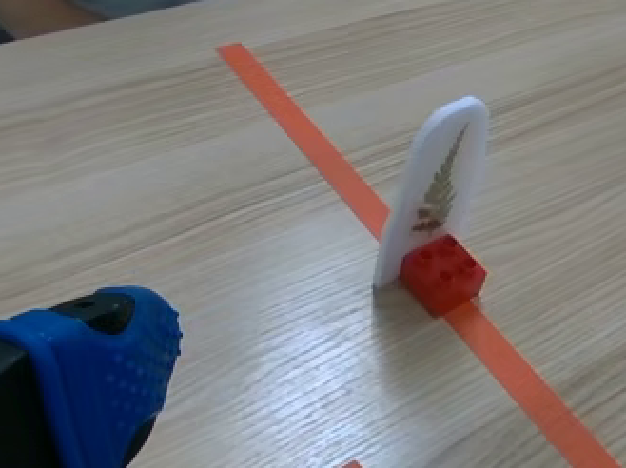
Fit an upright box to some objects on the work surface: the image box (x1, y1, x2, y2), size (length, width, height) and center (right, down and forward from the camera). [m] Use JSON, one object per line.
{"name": "red toy brick", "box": [400, 236, 487, 316], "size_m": [0.034, 0.031, 0.023], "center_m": [0.066, 0.023, 0.380]}

